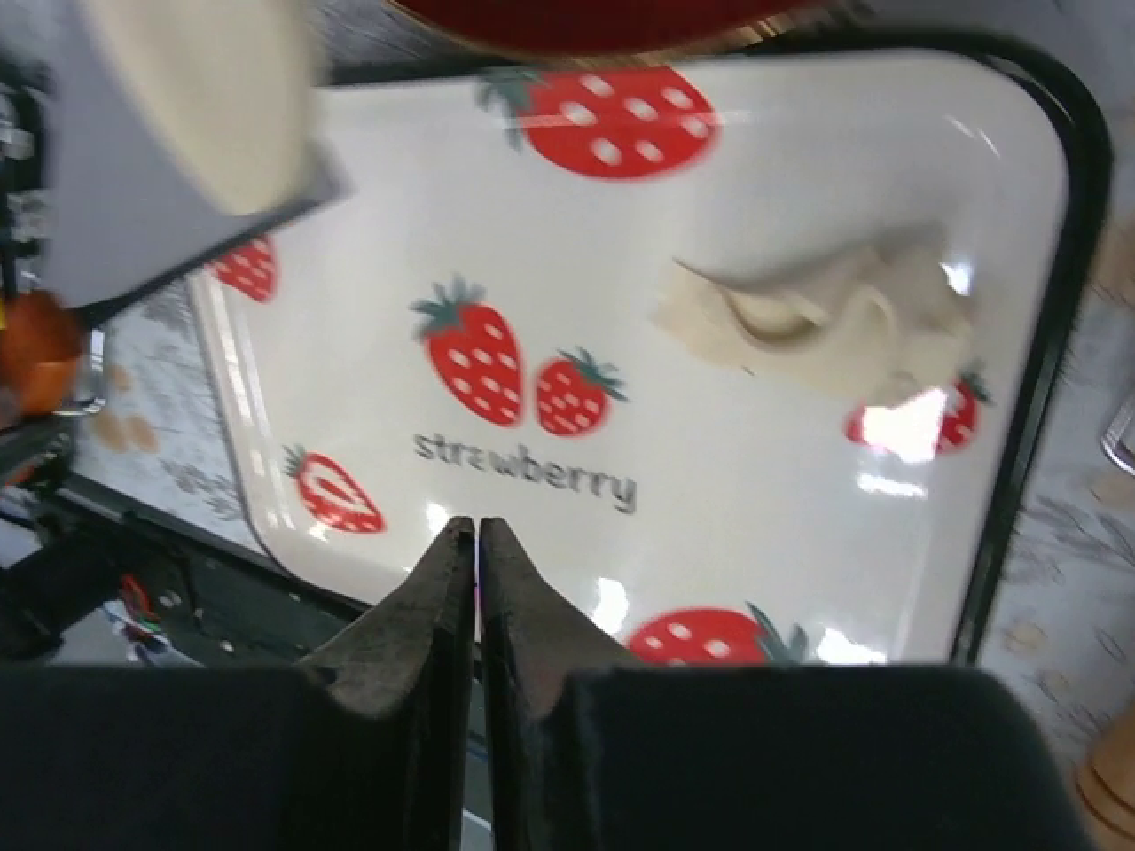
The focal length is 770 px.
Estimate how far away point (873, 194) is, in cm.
21.9
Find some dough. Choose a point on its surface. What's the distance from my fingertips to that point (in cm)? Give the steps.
Where the fingertips would meet: at (476, 529), depth ≈ 14.9 cm
Dough: at (852, 327), depth ≈ 21.8 cm
Forward = object depth - fingertip depth = 21.8 - 14.9 = 6.9 cm
Right of the fingertips ≈ 10.7 cm
Down from the fingertips ≈ -4.9 cm
Distance = √(forward² + right² + down²) = √(6.9² + 10.7² + (-4.9)²) = 13.6 cm
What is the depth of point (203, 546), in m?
0.527
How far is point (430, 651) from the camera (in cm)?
8.1
